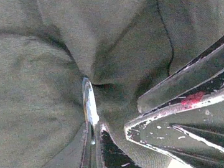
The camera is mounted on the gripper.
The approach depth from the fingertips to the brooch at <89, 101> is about 0.7 in.
